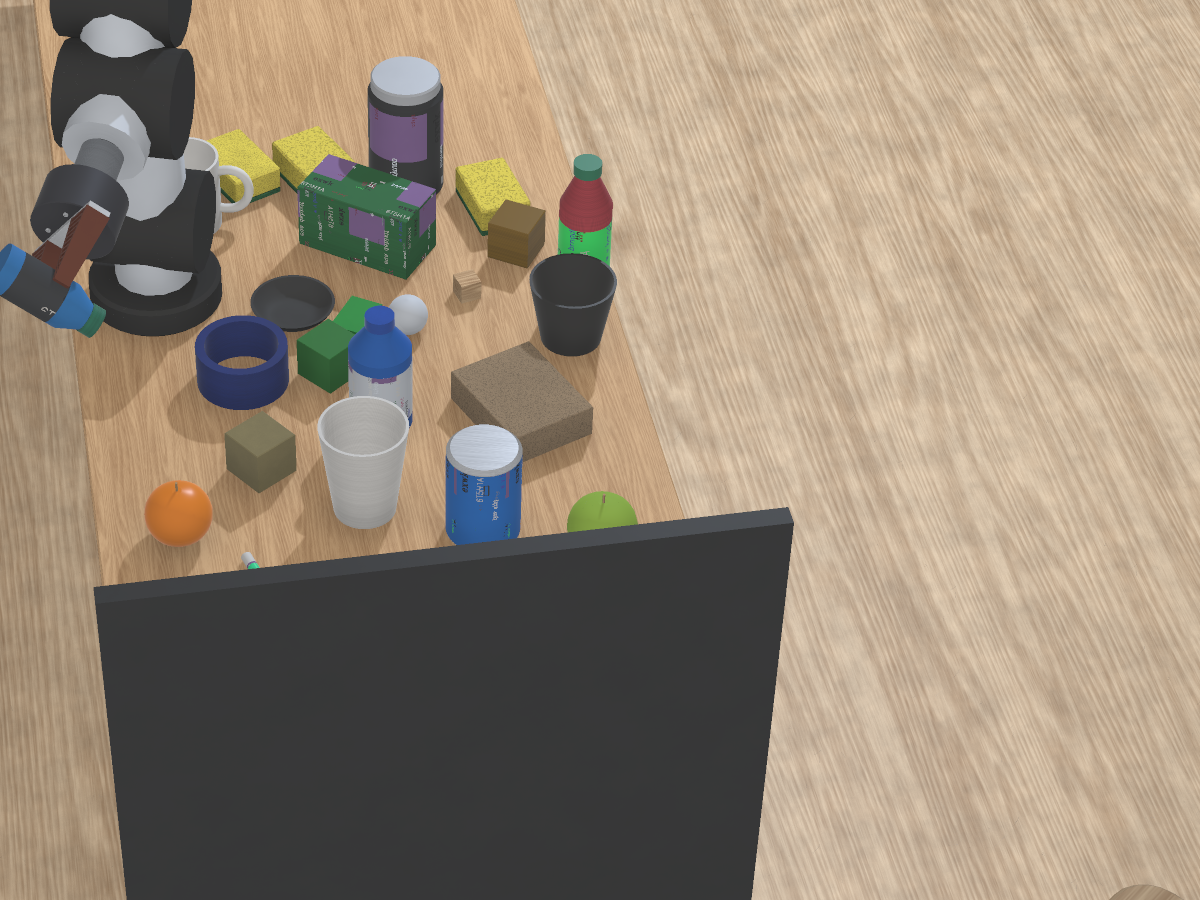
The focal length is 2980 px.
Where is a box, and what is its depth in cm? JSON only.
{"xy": [367, 216], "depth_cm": 319.6}
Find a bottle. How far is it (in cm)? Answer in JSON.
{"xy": [46, 293], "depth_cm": 272.0}
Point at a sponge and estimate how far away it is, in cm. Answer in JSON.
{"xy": [248, 161], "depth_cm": 332.0}
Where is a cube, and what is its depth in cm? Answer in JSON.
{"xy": [467, 286], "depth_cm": 319.2}
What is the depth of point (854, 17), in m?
4.830
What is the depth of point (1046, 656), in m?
3.777
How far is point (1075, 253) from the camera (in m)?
4.393
